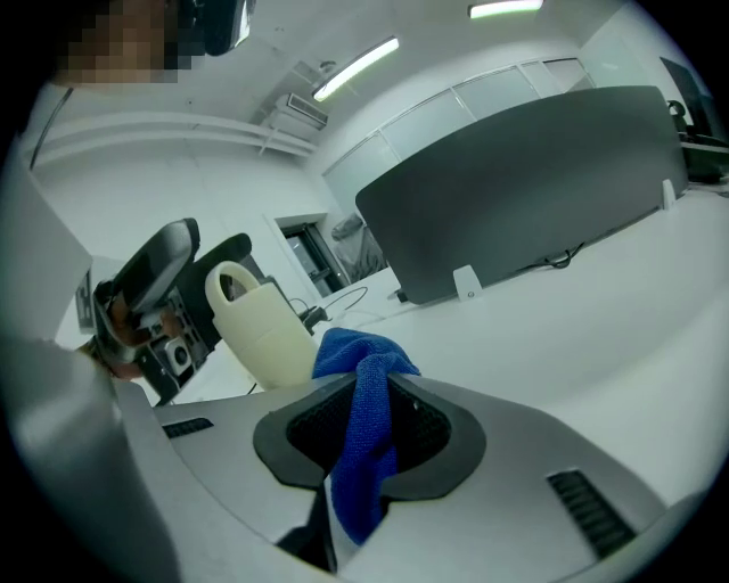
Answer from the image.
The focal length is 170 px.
Q: Could you work out the distance between the surface at <313, 312> and the surface at <326, 137>? Give it in feet. Leave out the unit.
A: 10
Q: Would you say the surface at <485, 218> or the surface at <342, 203> is farther from the camera?
A: surface at <342, 203>
Q: closest to cam between the surface at <326, 137> and the surface at <257, 163>?
A: surface at <257, 163>
Q: How far is the surface at <318, 213> from where the picture was taken? Give it in feet. Leave out the unit.
A: 8
Q: Which of these two is further from the camera: the surface at <313, 312>, the surface at <317, 274>?
A: surface at <317, 274>
Q: In three-dimensional space, how far apart are the surface at <342, 203> and the surface at <257, 163>? Give it in feet. Leave out the unit.
A: 5
